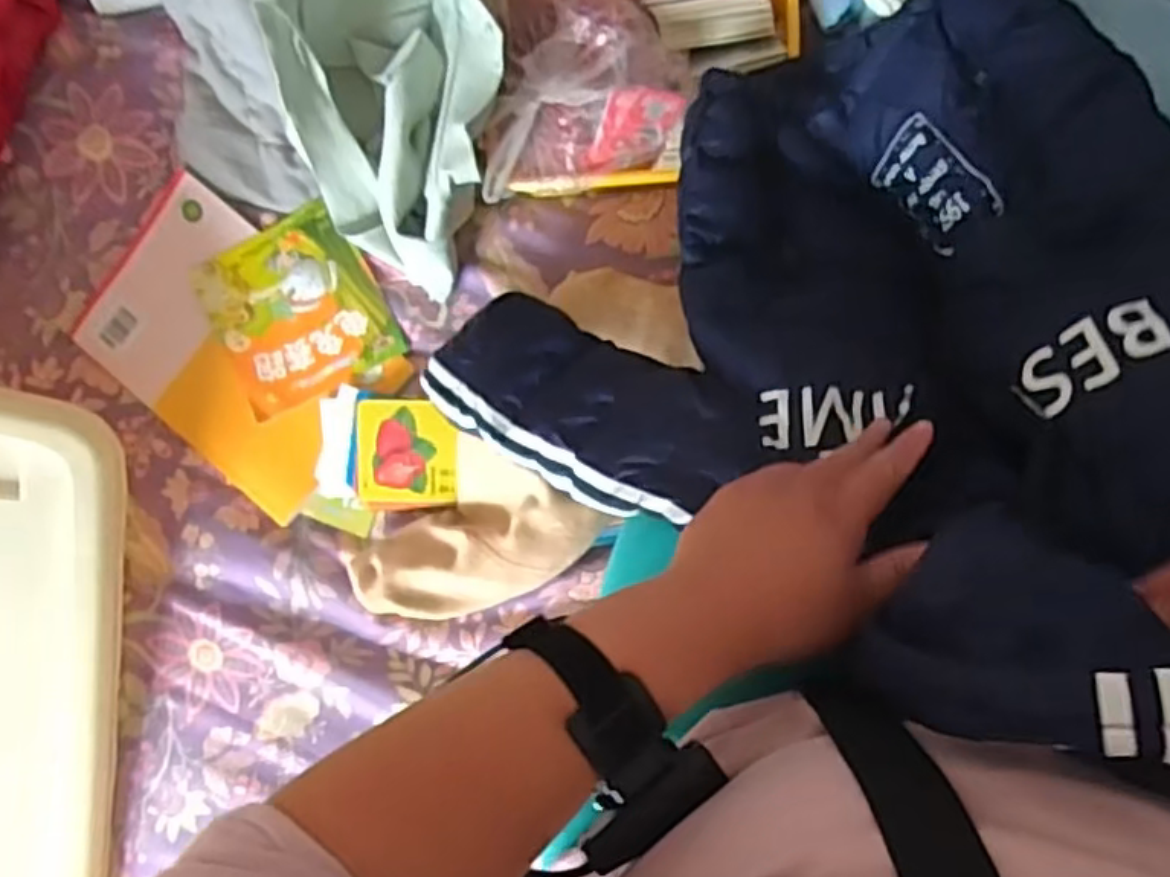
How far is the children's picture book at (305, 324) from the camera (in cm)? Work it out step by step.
Edges: (284, 217), (370, 386)
Actual size ≈ 15.3 cm
Apparent size = √((370 - 284)² + (386 - 217)²) = 190 px
Focal length ≈ 920 px
Depth = focal length · actual size / apparent size = 920 · 15.3 / 190 = 74.1 cm
